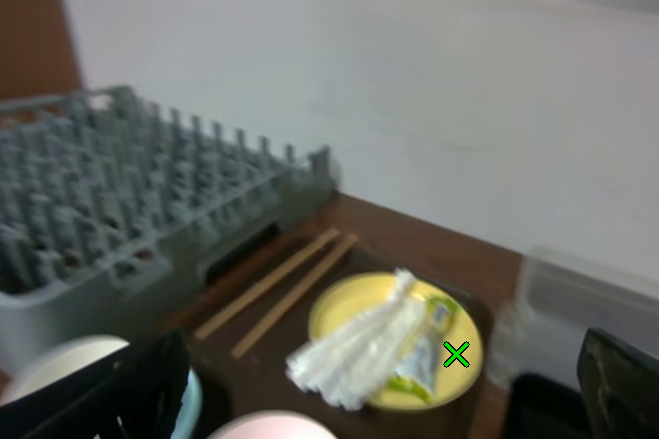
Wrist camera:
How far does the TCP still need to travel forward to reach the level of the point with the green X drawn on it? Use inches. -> about 10.0 inches
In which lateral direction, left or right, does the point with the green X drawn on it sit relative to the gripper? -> right
